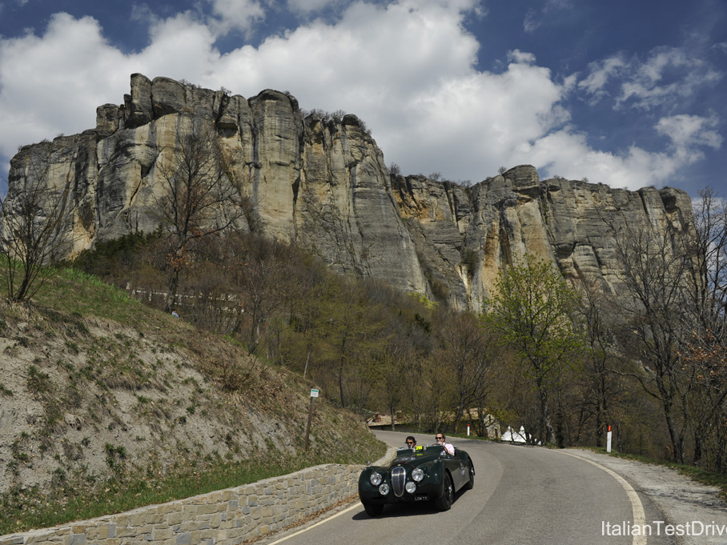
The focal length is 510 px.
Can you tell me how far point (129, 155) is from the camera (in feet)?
214

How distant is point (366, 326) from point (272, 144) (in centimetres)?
4358

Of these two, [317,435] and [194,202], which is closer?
[317,435]

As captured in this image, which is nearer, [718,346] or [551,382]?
[718,346]

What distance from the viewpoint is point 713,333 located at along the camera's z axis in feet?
47.8

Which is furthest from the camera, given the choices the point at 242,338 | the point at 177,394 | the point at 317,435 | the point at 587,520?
the point at 242,338

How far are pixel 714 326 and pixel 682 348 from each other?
1.86m

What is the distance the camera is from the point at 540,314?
26.6m

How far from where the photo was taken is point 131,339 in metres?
13.9

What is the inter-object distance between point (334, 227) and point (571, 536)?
6710cm

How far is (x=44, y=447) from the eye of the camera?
863 cm

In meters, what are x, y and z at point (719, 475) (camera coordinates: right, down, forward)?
(7.64, 4.37, 11.28)

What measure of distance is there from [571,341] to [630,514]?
1850 cm

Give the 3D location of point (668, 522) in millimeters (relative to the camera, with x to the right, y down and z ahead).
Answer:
(4429, 3628, 7593)

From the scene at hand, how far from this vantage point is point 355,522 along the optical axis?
972 cm

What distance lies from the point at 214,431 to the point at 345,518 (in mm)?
4330

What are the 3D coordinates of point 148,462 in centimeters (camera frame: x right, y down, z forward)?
(-434, 384, 1017)

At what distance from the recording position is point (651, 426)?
3546cm

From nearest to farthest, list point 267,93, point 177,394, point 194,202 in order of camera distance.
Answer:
point 177,394, point 194,202, point 267,93

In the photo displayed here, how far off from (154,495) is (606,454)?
1511 centimetres

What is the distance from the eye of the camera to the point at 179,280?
30.2 metres

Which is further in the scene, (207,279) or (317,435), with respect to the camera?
(207,279)

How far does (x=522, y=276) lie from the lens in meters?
27.2
